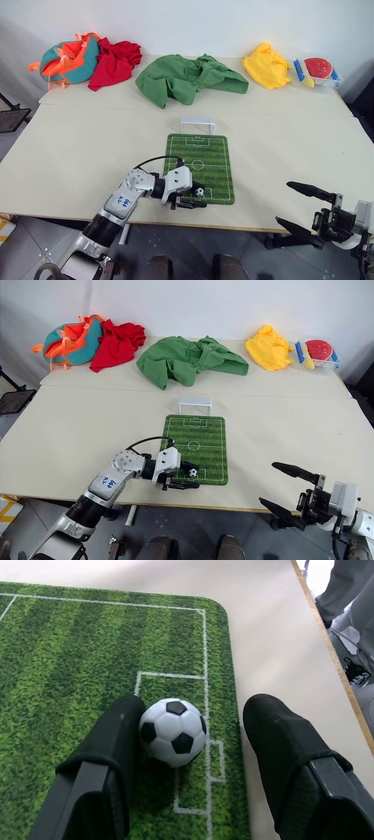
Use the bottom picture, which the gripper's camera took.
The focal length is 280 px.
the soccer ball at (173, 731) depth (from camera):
8.6 centimeters
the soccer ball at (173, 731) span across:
2.2 centimeters
